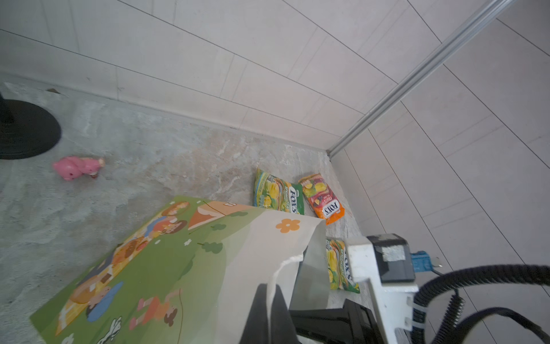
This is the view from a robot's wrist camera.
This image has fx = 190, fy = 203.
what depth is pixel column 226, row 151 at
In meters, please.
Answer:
0.540 meters
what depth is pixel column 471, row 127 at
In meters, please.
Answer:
0.505 meters
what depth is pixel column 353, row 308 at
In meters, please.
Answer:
0.186 meters
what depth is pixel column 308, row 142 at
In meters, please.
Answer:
0.776 meters
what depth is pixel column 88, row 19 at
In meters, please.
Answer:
0.345 meters
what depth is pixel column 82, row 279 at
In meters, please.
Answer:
0.269 meters
